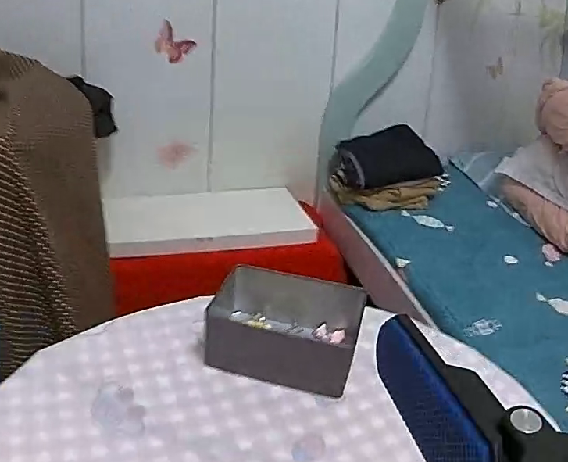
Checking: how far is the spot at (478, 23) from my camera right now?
156.8 cm

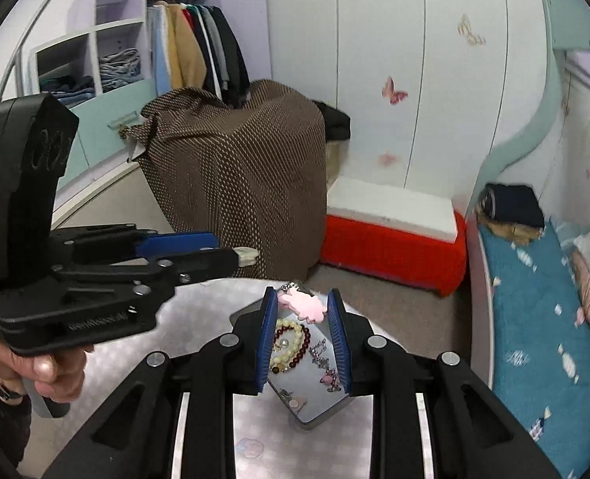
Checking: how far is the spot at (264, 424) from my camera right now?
21.1 cm

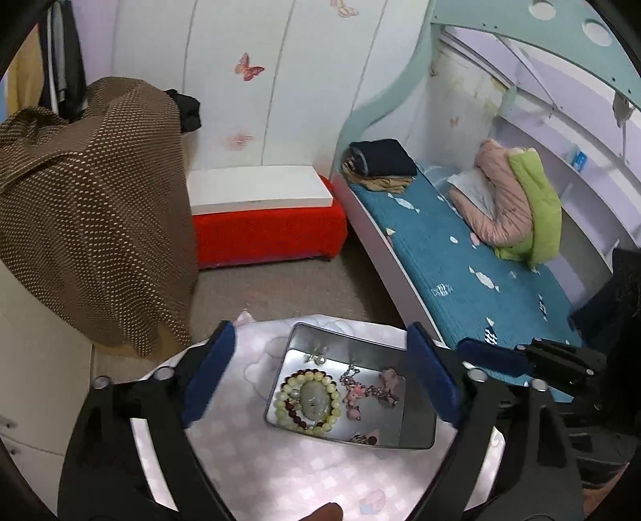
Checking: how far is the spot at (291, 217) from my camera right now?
100.1 cm

